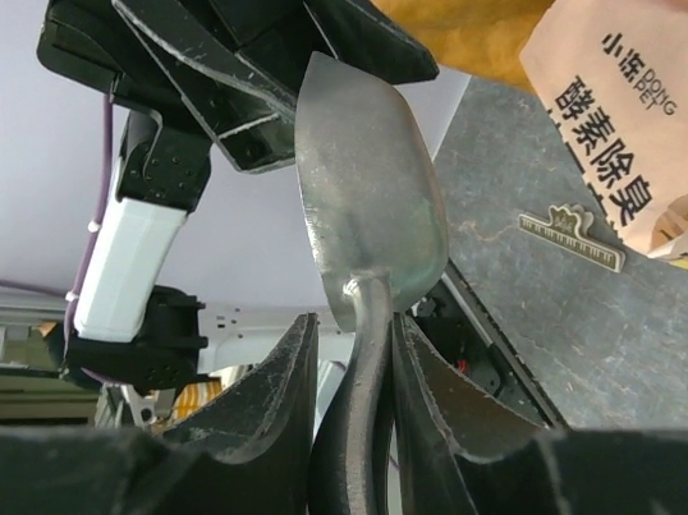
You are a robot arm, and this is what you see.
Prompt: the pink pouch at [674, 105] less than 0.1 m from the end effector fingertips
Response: No

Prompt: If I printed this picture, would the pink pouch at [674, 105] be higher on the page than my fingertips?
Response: Yes

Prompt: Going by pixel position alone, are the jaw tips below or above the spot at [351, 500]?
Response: Above

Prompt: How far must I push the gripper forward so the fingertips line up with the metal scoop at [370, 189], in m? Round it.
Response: 0.04 m

